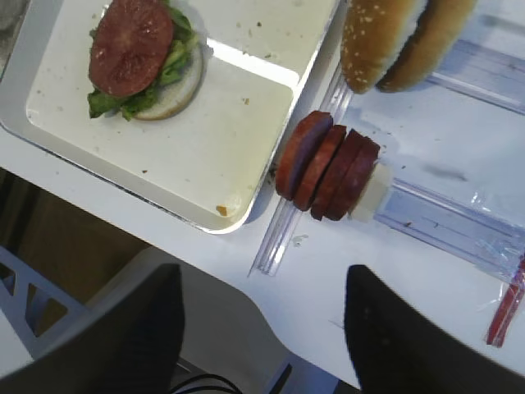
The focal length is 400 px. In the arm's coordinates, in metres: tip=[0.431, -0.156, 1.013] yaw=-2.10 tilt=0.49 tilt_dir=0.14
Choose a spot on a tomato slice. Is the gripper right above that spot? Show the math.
Tomato slice: pixel (134, 36)
Where the gripper would land: (344, 227)
Error right in the picture: about -0.152 m
Error up in the picture: about 0.145 m
Picture right, in the arm's axes = (cos(yaw), sin(yaw)) = (cos(-2.10), sin(-2.10)) = (-0.505, -0.863)
Picture up, in the arm's axes = (-sin(yaw), cos(yaw)) = (0.863, -0.505)
Move = error right * picture right + error up * picture up = -0.152 * (-0.505, -0.863) + 0.145 * (0.863, -0.505) = (0.202, 0.058) m
Goal = tip + move = (0.431, -0.156) + (0.202, 0.058) = (0.633, -0.098) m
Length of the move = sqrt(0.202^2 + 0.058^2) = 0.210 m
Lined up (within 0.02 m)? 0.210 >= 0.02, so no
